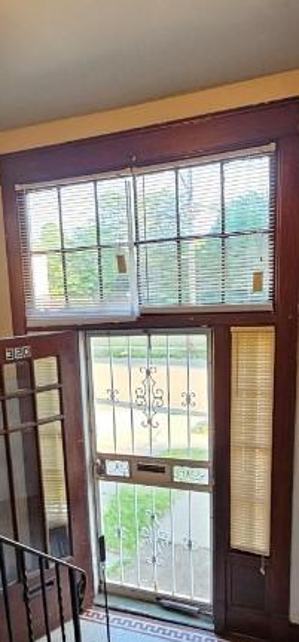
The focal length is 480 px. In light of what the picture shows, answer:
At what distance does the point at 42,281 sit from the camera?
3.12 meters

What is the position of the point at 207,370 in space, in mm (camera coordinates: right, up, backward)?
(346, -316, -2936)

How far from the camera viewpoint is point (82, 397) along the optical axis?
315 cm

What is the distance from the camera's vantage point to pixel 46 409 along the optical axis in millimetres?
2884

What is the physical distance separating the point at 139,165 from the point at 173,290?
0.74 metres

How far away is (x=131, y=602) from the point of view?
10.5ft

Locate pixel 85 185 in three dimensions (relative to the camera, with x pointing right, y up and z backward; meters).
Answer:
(-0.40, 0.81, -3.01)

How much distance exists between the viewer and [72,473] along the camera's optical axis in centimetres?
294

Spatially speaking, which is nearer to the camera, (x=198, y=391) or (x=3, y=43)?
(x=3, y=43)

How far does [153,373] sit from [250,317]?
716mm

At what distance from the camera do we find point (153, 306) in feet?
9.61

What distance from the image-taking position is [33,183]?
3.07 meters

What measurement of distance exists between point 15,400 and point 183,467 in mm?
1171

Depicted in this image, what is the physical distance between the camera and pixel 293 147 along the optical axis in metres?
2.64

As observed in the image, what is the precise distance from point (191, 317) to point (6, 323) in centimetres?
127

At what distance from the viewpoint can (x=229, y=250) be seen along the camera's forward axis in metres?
2.78

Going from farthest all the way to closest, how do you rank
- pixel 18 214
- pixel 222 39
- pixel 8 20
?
pixel 18 214, pixel 222 39, pixel 8 20

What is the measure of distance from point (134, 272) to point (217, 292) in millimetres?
511

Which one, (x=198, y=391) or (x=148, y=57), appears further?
(x=198, y=391)

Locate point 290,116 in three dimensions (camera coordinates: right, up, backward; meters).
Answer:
(0.70, 1.01, -2.63)

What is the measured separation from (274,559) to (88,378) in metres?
1.60

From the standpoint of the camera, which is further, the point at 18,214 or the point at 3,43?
the point at 18,214

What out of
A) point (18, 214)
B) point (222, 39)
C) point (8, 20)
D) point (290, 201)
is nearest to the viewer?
point (8, 20)
